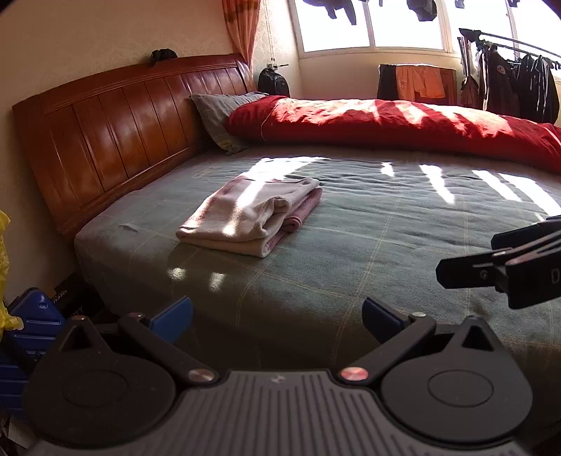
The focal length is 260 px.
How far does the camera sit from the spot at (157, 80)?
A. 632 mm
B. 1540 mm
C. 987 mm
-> C
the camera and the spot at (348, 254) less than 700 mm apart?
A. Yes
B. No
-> A
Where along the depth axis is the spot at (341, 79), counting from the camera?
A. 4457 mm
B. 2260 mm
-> B
